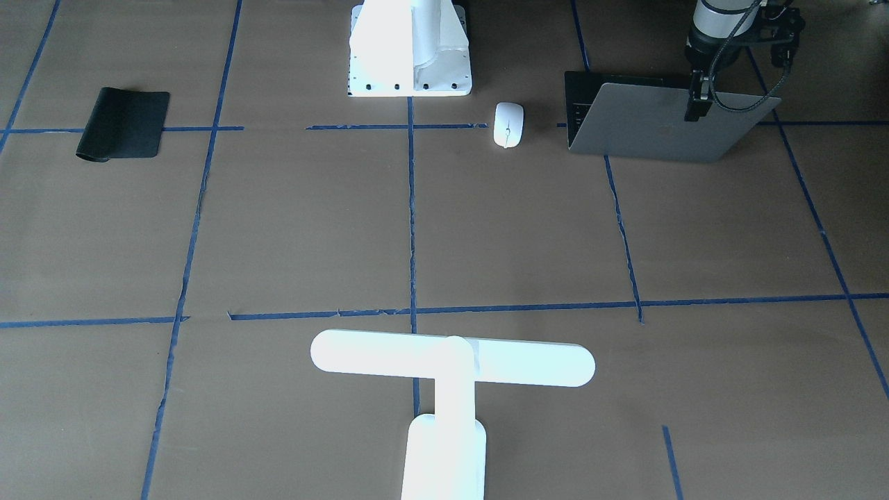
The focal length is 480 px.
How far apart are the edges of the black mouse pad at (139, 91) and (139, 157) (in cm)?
16.1
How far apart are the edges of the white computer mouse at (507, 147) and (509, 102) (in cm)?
10.7
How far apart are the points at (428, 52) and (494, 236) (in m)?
0.438
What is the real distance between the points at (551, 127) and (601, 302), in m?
0.391
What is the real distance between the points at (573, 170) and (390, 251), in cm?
40.6
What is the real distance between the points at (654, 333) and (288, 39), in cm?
98.0
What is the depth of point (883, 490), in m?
0.751
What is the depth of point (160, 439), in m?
0.733
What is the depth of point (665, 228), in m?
0.926
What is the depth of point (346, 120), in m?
1.006
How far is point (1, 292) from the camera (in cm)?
81.5
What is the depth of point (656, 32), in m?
1.135
